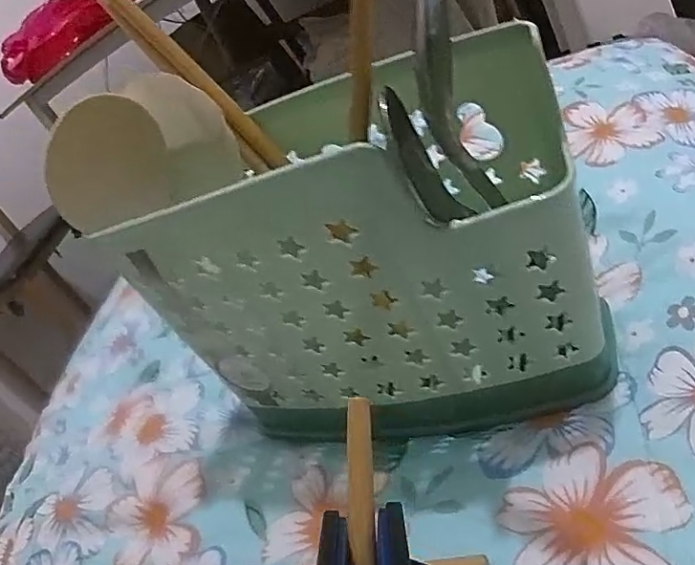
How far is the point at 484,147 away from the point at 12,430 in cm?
184.3

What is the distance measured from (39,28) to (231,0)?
98.8cm

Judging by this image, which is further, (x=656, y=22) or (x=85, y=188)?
(x=656, y=22)

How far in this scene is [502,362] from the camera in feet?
0.729

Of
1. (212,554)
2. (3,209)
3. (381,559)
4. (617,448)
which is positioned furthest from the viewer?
(3,209)

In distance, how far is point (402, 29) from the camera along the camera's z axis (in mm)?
1411

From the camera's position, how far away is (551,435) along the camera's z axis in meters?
0.219

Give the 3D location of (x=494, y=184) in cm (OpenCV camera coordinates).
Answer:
(5.2, -3.6, 20.5)

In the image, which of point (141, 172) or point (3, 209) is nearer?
point (141, 172)

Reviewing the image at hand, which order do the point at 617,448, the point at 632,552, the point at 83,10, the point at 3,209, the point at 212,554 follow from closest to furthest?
the point at 632,552
the point at 617,448
the point at 212,554
the point at 83,10
the point at 3,209

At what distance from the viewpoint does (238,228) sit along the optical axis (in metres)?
0.193

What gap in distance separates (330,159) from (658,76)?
325mm

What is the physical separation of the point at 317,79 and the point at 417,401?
126.6cm

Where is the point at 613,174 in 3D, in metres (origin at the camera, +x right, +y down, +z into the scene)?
(0.146, -0.065, 0.301)

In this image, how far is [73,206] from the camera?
0.211 metres

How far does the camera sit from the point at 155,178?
21.7 centimetres

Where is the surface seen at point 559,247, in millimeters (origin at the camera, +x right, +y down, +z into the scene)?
(69, -13, 185)

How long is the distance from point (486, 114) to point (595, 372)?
4.36 inches

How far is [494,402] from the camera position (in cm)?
23.4

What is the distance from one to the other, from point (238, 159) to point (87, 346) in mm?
337

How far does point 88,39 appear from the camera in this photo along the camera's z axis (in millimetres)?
1118

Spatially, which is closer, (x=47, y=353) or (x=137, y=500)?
(x=137, y=500)

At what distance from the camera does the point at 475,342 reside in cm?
21.6
